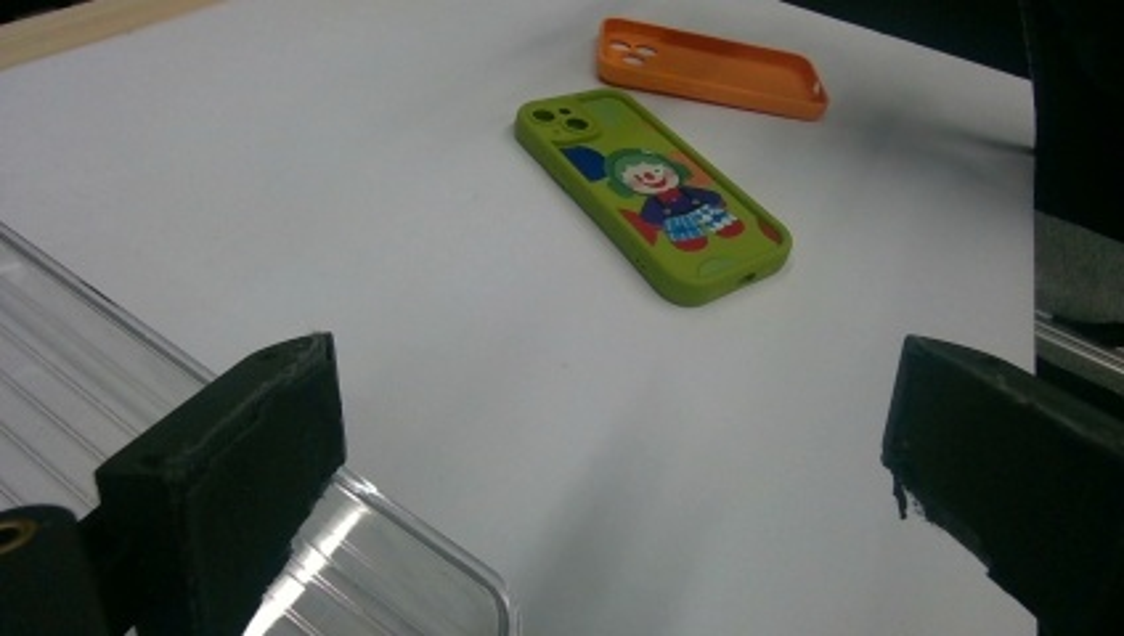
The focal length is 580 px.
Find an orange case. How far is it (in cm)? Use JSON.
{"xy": [658, 59], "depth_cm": 38.7}
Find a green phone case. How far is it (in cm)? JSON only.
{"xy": [703, 245], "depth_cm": 25.8}
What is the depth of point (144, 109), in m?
0.28
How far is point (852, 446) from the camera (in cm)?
21.4
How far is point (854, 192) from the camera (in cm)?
32.4
